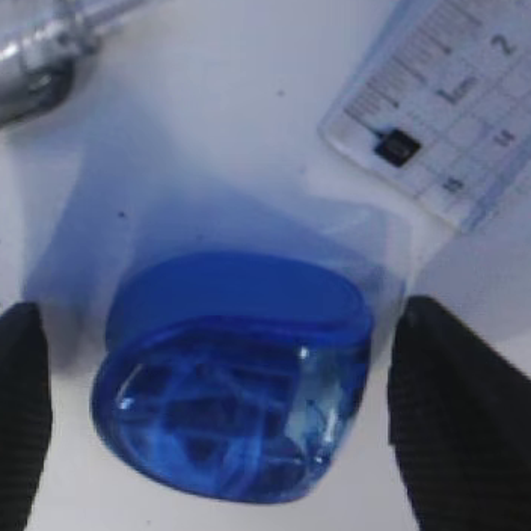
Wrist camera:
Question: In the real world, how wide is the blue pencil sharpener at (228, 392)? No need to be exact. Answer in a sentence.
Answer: The blue pencil sharpener at (228, 392) is approximately 4 centimetres in width.

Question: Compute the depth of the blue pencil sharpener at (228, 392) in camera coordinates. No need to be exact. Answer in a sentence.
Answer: The camera's distance to the blue pencil sharpener at (228, 392) comes out to 11 centimetres.

